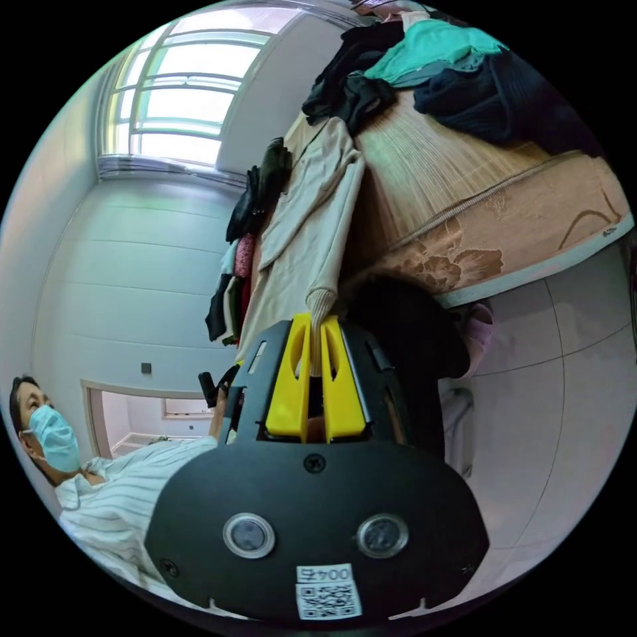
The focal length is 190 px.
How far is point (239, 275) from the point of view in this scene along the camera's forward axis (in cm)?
116.4

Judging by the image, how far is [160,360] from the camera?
4.802ft

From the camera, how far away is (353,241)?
13.39 inches

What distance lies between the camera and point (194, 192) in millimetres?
1918

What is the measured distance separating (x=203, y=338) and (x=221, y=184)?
7.404 feet

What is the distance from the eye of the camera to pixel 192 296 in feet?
5.864

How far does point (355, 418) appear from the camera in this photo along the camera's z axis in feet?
0.207

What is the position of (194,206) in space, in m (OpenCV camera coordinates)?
(-1.752, -1.627, 1.913)

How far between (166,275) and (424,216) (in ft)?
7.864

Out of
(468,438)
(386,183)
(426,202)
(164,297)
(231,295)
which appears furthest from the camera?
(164,297)

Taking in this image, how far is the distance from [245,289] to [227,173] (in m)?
2.226

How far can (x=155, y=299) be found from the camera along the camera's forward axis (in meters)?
1.527

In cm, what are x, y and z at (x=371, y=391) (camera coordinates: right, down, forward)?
(2.1, 2.8, 7.1)

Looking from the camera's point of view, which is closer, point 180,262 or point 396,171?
point 396,171

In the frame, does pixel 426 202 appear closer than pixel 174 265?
Yes

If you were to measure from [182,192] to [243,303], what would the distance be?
2.383 m

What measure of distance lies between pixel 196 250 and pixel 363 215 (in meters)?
2.346

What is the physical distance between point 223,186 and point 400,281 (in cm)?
311.9

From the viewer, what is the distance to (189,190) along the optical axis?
1.874m

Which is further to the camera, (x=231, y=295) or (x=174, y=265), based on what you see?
(x=174, y=265)

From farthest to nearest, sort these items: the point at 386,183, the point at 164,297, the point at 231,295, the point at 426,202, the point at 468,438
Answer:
1. the point at 164,297
2. the point at 231,295
3. the point at 468,438
4. the point at 386,183
5. the point at 426,202

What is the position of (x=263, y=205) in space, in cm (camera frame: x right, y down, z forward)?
(-33.7, -70.3, 94.7)

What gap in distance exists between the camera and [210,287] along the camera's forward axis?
6.301ft
